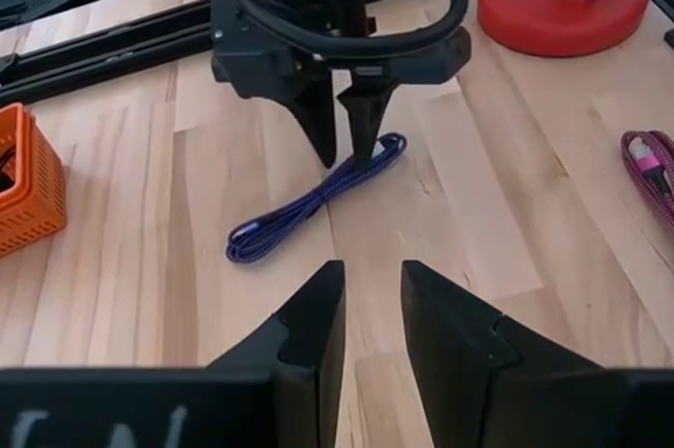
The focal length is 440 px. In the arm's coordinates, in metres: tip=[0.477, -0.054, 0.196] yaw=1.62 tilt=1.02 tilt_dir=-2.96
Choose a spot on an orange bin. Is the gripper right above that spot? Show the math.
Orange bin: at (18, 216)
Where the gripper would land: (425, 434)
Gap right in the picture ≈ -0.315 m
Gap up in the picture ≈ 0.168 m
Picture right, in the arm's axes = (cos(yaw), sin(yaw)) = (cos(1.62), sin(1.62)) = (-0.049, 0.999)
Picture up, in the arm's axes = (-sin(yaw), cos(yaw)) = (-0.999, -0.049)
Move = gap right · picture right + gap up · picture up = -0.315 · (-0.049, 0.999) + 0.168 · (-0.999, -0.049) = (-0.152, -0.323) m
Goal = tip + move = (0.477, -0.054) + (-0.152, -0.323) = (0.325, -0.377) m
Distance to move = √((-0.152)² + (-0.323)²) = 0.357 m
Lined up (within 0.02 m)? 0.357 ≥ 0.02, so no
